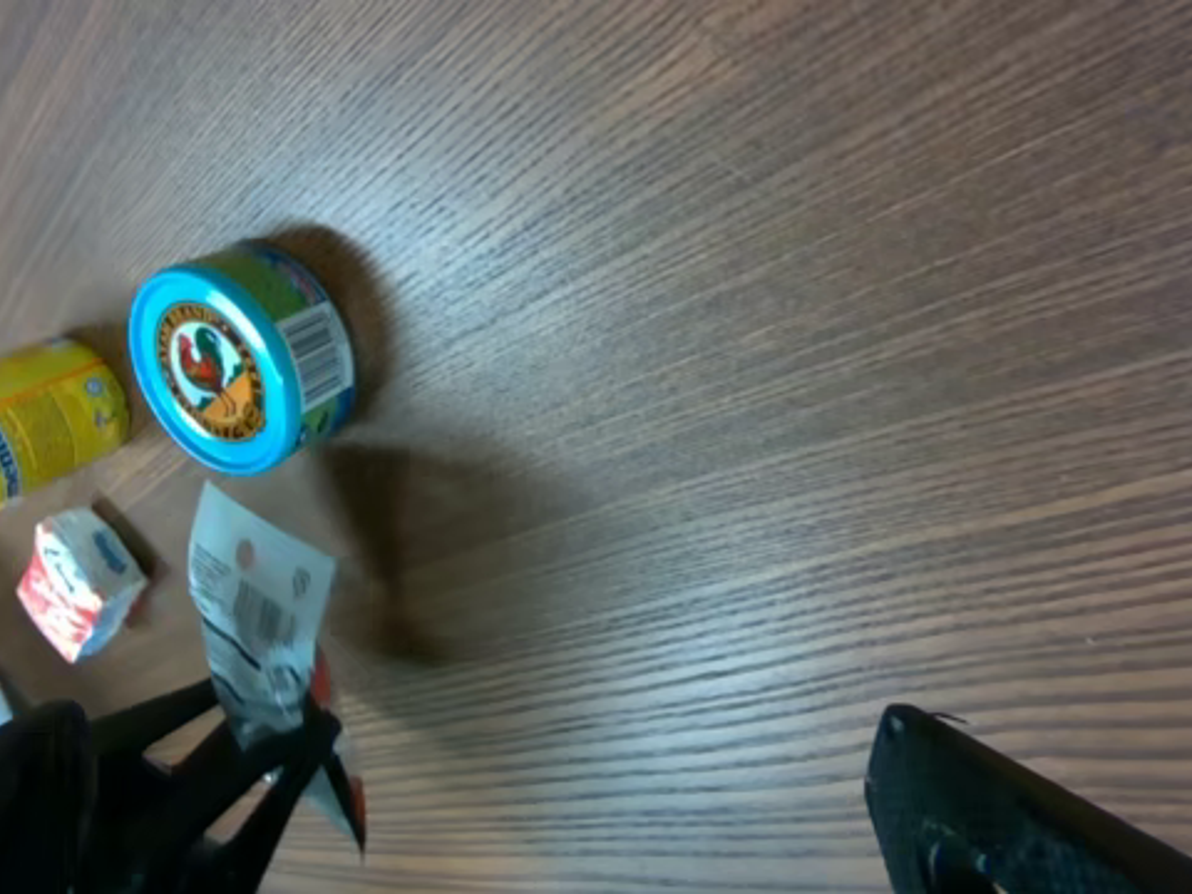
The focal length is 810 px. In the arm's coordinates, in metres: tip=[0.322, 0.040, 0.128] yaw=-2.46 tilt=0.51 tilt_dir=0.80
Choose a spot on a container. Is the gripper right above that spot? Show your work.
Container: at (237, 331)
Spot straight below the gripper: (751, 358)
Offset right in the picture ≈ -0.146 m
Offset up in the picture ≈ -0.009 m, after correcting for the viewing angle (in raw pixels, the point is above the landing spot)
Picture right, in the arm's axes = (cos(yaw), sin(yaw)) = (cos(-2.46), sin(-2.46)) = (-0.777, -0.630)
Picture up, in the arm's axes = (-sin(yaw), cos(yaw)) = (0.630, -0.777)
Move = offset right · picture right + offset up · picture up = -0.146 · (-0.777, -0.630) + (-0.009) · (0.630, -0.777) = (0.108, 0.099) m
Goal = tip + move = (0.322, 0.040) + (0.108, 0.099) = (0.430, 0.139) m
Distance to move = √(0.108² + 0.099²) = 0.147 m
Lined up (within 0.02 m)? 0.147 ≥ 0.02, so no
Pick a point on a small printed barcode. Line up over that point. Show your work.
Small printed barcode: at (266, 624)
Spot straight below the gripper: (751, 358)
Offset right in the picture ≈ -0.119 m
Offset up in the picture ≈ -0.090 m
Picture right, in the arm's axes = (cos(yaw), sin(yaw)) = (cos(-2.46), sin(-2.46)) = (-0.777, -0.630)
Picture up, in the arm's axes = (-sin(yaw), cos(yaw)) = (0.630, -0.777)
Move = offset right · picture right + offset up · picture up = -0.119 · (-0.777, -0.630) + (-0.090) · (0.630, -0.777) = (0.036, 0.145) m
Goal = tip + move = (0.322, 0.040) + (0.036, 0.145) = (0.358, 0.185) m
Distance to move = √(0.036² + 0.145²) = 0.149 m
Lined up to begin with (within 0.02 m)? 0.149 ≥ 0.02, so no
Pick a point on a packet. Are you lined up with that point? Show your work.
Packet: at (83, 582)
Spot straight below the gripper: (751, 358)
Offset right in the picture ≈ -0.281 m
Offset up in the picture ≈ -0.159 m
Picture right, in the arm's axes = (cos(yaw), sin(yaw)) = (cos(-2.46), sin(-2.46)) = (-0.777, -0.630)
Picture up, in the arm's axes = (-sin(yaw), cos(yaw)) = (0.630, -0.777)
Move = offset right · picture right + offset up · picture up = -0.281 · (-0.777, -0.630) + (-0.159) · (0.630, -0.777) = (0.118, 0.301) m
Goal = tip + move = (0.322, 0.040) + (0.118, 0.301) = (0.440, 0.341) m
Distance to move = √(0.118² + 0.301²) = 0.323 m
Lined up (within 0.02 m)? 0.323 ≥ 0.02, so no
